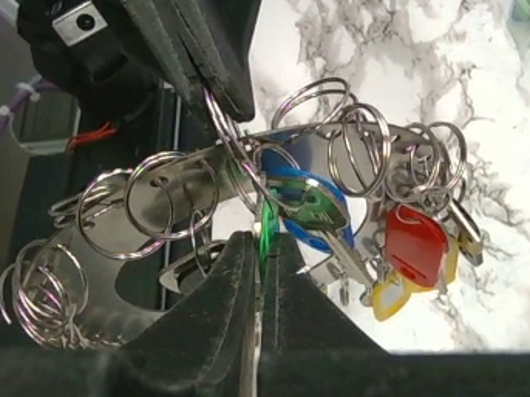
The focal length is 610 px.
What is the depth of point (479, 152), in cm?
47.2
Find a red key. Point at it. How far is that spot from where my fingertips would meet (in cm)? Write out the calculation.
Where the fingertips would meet: at (265, 247), depth ≈ 14.9 cm
Red key: at (414, 240), depth ≈ 18.5 cm
Forward = object depth − fingertip depth = 18.5 − 14.9 = 3.6 cm
Right of the fingertips ≈ 4.4 cm
Down from the fingertips ≈ 0.3 cm
Total distance = √(forward² + right² + down²) = √(3.6² + 4.4² + 0.3²) = 5.7 cm
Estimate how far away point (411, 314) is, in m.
0.42
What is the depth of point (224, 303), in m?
0.10
